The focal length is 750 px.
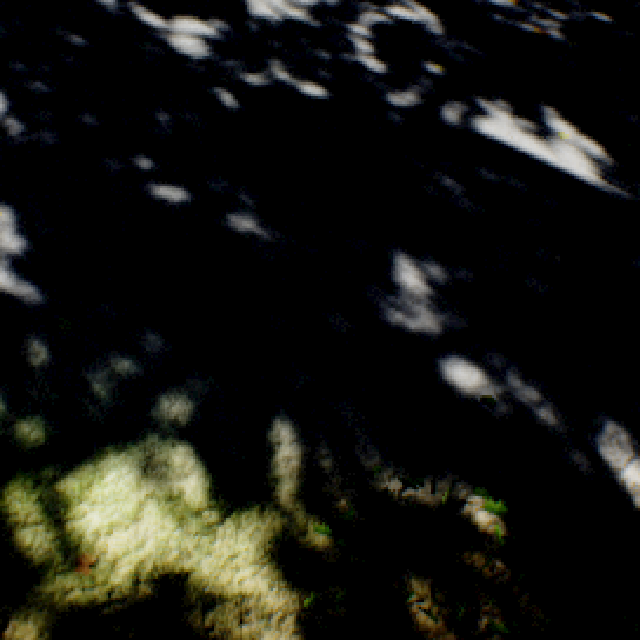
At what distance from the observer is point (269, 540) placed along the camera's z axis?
3.26m

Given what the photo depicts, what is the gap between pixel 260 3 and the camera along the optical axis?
6236 mm

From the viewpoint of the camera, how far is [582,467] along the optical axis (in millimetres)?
3820

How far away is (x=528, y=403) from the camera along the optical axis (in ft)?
13.1

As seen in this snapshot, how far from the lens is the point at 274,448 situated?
3.54 m

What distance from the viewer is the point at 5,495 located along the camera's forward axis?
3.13m

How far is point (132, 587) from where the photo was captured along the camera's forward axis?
3025 millimetres

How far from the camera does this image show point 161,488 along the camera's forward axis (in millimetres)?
3304
